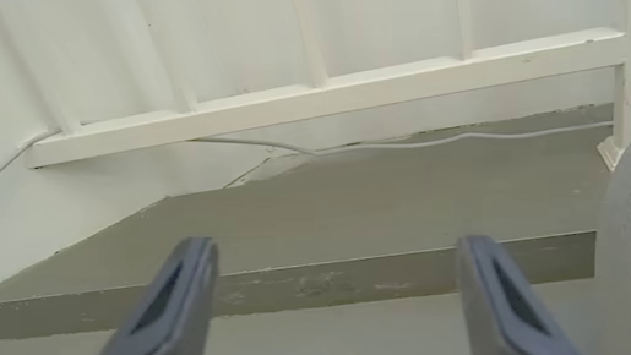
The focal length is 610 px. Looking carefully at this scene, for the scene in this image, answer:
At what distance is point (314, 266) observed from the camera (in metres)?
0.78

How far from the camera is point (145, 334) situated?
85mm

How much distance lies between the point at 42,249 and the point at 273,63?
490 millimetres

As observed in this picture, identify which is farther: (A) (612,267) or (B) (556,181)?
(B) (556,181)

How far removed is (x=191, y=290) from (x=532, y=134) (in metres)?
0.89

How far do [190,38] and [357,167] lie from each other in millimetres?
342

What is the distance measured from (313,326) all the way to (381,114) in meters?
0.40

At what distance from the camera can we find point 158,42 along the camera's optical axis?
0.81m

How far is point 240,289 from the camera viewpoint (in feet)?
2.67

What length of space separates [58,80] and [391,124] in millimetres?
527

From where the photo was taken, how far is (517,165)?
865mm

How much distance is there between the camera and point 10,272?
3.088 ft

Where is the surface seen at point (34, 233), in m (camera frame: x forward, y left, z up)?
(0.948, 0.446, -0.090)

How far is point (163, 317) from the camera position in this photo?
8.8 cm

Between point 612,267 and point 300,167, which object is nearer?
point 612,267

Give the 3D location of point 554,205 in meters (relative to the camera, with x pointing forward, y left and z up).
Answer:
(0.762, -0.305, -0.036)

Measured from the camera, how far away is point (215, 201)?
100.9 cm

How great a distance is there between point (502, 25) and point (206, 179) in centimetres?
56.5

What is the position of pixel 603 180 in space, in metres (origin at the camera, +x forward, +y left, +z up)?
(0.780, -0.376, -0.005)

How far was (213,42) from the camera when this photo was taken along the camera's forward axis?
1.01 meters
